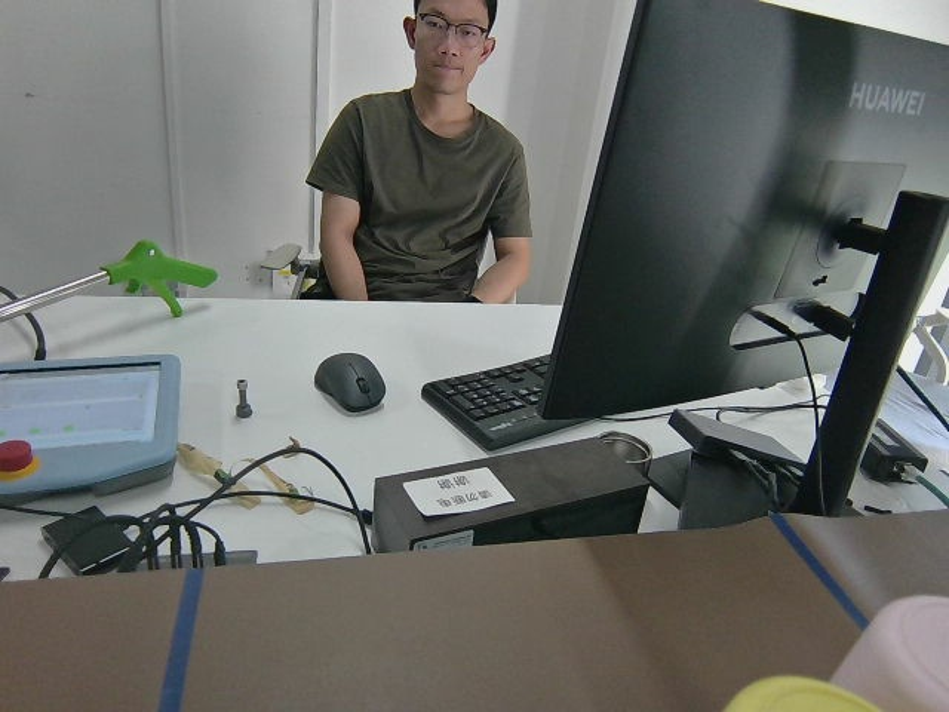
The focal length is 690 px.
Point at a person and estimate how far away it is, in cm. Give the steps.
Pixel: (421, 195)
Edges: (321, 148), (522, 152)
Size in the image = √((522 − 321)² + (152 − 148)²) = 201 px
Actual size ≈ 45.9 cm
Depth = focal length × actual size / size in the image = 690 × 45.9 / 201 = 157.6 cm
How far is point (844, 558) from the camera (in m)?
0.479
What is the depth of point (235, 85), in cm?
200.8
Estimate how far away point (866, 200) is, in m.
0.589
